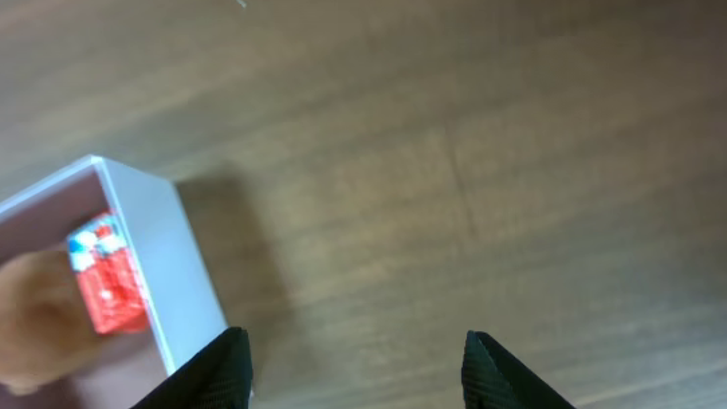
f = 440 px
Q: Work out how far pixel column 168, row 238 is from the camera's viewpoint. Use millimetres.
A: 331 mm
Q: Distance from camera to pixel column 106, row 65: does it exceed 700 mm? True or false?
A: false
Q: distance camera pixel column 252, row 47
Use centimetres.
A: 38.7 cm
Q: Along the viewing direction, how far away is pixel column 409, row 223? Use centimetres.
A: 34.2 cm
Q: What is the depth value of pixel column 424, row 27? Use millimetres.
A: 367 mm
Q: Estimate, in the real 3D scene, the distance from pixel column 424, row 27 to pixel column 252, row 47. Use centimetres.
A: 15.4 cm
